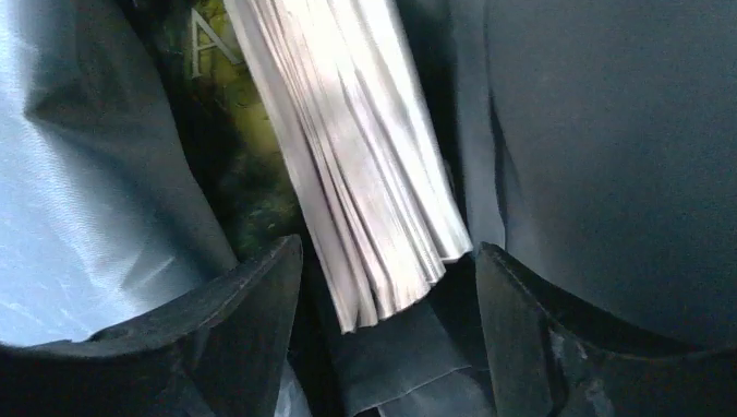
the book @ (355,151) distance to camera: 0.153 m
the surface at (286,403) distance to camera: 0.170 m
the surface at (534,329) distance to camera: 0.083 m
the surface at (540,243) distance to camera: 0.175 m
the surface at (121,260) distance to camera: 0.107 m
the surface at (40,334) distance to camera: 0.150 m
